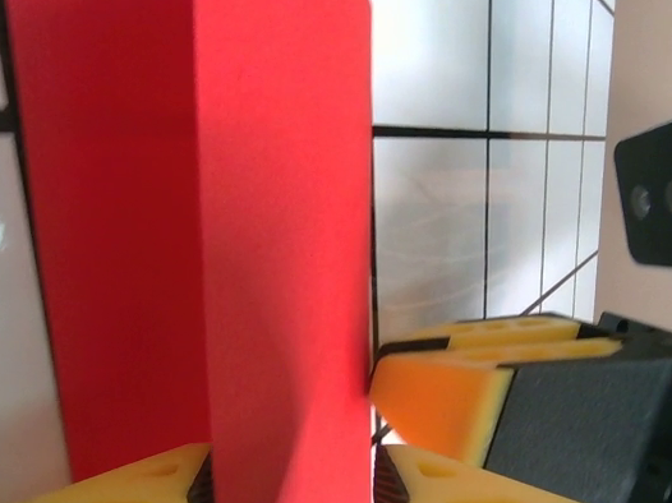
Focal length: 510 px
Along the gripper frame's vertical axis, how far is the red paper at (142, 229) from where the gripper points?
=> 4.4 cm up
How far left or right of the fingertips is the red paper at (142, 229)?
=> 2.6 cm left
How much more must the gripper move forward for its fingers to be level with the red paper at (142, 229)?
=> 0.8 cm
